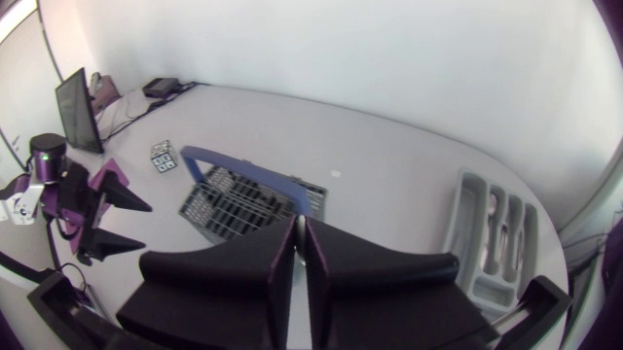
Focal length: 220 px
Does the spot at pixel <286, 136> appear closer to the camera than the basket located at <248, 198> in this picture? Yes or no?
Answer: no
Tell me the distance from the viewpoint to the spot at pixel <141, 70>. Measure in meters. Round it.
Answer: It's 1.12 meters away.
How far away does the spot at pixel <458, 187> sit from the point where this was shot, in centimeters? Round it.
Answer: Depth: 40 centimeters.
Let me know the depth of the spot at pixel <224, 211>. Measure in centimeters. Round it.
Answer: 33 centimeters, roughly.
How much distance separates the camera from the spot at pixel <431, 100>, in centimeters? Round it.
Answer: Around 54 centimeters.
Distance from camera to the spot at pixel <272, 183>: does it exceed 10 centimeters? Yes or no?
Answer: yes
